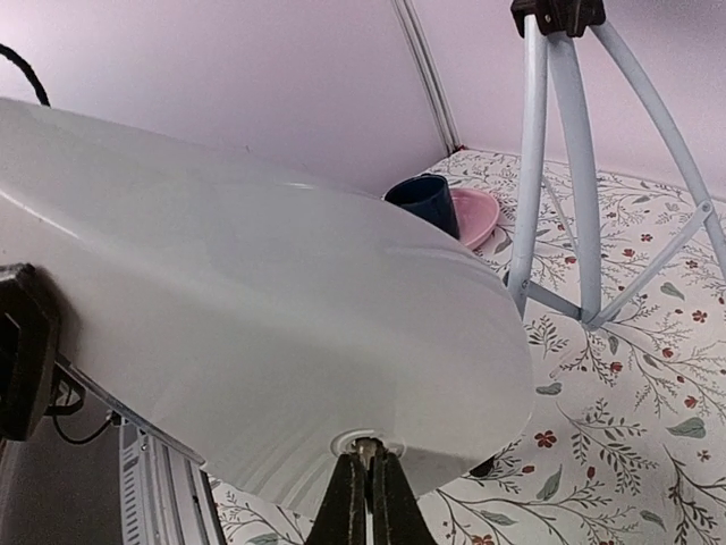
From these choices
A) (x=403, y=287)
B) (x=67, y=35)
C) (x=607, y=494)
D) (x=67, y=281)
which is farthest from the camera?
(x=67, y=35)

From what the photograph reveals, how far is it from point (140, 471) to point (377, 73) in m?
0.833

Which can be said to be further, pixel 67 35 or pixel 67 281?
pixel 67 35

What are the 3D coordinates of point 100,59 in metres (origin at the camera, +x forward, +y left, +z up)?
(0.499, 0.464, 0.369)

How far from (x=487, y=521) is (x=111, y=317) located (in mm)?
273

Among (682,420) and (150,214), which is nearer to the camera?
(150,214)

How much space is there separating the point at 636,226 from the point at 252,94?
2.208 ft

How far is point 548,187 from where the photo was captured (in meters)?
0.543

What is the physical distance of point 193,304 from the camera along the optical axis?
0.251 ft

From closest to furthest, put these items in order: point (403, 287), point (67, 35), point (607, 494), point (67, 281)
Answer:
point (67, 281), point (403, 287), point (607, 494), point (67, 35)

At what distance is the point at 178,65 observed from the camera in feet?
1.880

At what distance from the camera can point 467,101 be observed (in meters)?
0.764

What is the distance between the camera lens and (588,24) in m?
0.159

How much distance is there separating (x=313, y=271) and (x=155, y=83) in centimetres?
68.0

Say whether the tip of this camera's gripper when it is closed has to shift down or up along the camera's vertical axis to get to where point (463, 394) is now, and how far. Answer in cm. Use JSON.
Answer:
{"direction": "up", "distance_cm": 1.8}

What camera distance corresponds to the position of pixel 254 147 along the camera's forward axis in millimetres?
696

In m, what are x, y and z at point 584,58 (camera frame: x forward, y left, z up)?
(0.473, -0.343, 0.330)

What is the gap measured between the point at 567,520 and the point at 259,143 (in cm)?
73.2

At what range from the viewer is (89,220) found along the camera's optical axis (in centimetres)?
6.9

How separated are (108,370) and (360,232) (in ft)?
0.278

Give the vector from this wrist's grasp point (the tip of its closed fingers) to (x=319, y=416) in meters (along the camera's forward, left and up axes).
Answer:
(0.002, 0.013, 0.015)

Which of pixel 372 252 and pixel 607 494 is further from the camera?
pixel 607 494

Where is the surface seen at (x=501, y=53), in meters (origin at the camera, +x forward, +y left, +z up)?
(0.608, -0.254, 0.399)

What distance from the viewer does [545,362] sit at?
0.324 metres

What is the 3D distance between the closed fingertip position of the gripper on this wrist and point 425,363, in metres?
0.032

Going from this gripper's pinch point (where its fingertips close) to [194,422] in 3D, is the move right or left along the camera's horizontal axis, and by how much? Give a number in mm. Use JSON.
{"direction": "left", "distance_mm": 49}

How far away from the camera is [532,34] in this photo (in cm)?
16.9
